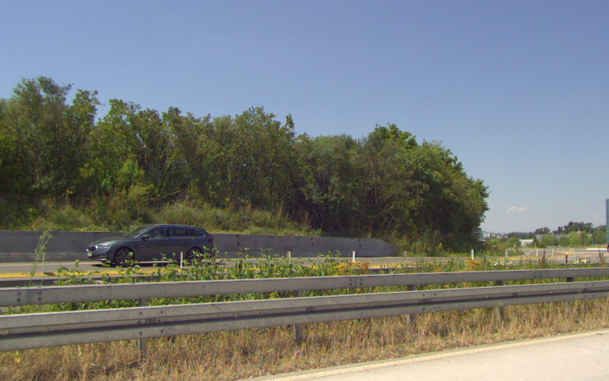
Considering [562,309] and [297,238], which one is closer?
[562,309]

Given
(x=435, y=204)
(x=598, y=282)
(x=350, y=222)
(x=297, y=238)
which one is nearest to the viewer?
(x=598, y=282)

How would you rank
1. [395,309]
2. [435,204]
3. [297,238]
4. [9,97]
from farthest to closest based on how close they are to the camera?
[435,204] → [297,238] → [9,97] → [395,309]

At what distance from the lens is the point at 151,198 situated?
924 inches

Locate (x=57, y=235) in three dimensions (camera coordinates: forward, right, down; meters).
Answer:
(18.67, -9.38, 1.61)

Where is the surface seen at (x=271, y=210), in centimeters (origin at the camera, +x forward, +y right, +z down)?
(2755, -185, 107)

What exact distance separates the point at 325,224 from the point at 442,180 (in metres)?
18.8

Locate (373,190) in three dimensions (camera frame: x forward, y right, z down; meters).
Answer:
(35.37, 4.67, 0.04)

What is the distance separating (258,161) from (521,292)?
21.8m

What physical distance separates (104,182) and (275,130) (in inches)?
400

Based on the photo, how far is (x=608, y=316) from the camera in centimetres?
916

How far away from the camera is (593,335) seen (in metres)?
7.55

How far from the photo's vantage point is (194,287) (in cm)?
560

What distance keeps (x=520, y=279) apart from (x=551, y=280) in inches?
73.6

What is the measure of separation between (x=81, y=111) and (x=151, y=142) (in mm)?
3999

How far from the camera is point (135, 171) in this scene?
23179mm

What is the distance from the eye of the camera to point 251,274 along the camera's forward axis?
6957 millimetres

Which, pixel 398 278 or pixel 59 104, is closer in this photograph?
pixel 398 278

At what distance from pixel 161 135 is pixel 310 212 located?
31.7 feet

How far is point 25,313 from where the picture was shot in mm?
5593

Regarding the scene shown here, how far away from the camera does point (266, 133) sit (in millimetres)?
29460

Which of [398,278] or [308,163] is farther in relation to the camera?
[308,163]

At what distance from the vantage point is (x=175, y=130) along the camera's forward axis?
25340mm
